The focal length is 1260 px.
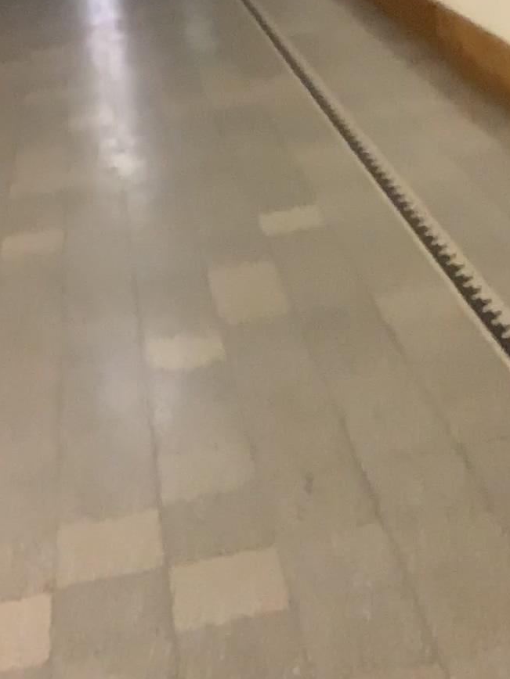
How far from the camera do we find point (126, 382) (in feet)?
9.83

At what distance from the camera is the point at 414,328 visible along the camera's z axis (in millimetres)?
3028

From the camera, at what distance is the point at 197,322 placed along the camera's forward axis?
128 inches

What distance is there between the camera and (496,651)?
196 centimetres

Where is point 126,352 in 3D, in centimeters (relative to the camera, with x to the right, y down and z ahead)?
(-32, 3, 314)

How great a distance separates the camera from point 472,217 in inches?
144

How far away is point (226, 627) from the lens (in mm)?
2122

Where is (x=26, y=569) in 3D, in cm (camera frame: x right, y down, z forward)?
(-42, 42, 236)

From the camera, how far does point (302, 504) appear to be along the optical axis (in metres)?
2.42

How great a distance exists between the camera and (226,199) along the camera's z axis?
4097 mm

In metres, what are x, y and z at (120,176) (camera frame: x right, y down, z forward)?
(-0.47, -0.58, 4.47)

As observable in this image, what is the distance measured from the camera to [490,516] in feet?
7.50
